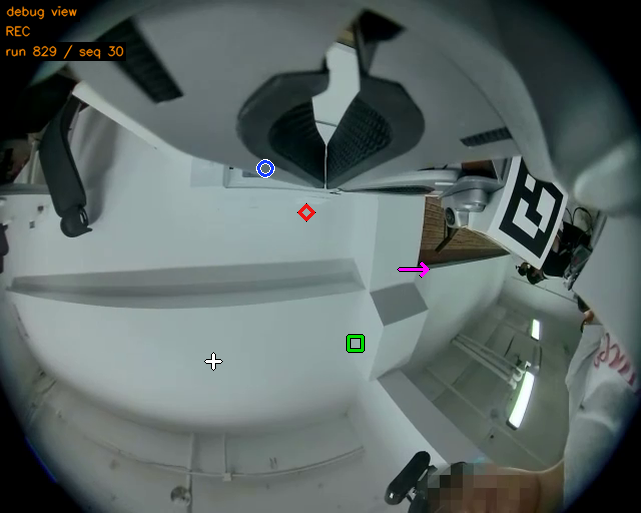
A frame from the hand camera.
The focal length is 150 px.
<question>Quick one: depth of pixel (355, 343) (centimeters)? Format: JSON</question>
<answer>{"value_cm": 95.4}</answer>
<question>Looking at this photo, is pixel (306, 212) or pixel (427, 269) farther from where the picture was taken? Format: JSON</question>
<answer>{"value": "pixel (427, 269)"}</answer>
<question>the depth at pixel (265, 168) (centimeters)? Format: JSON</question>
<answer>{"value_cm": 7.7}</answer>
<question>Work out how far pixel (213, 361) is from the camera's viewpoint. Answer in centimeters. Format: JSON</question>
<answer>{"value_cm": 65.6}</answer>
